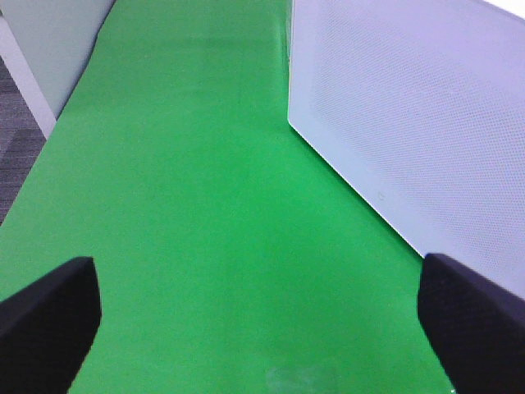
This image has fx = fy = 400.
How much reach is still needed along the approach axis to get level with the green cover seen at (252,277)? Estimated 24.5 centimetres.
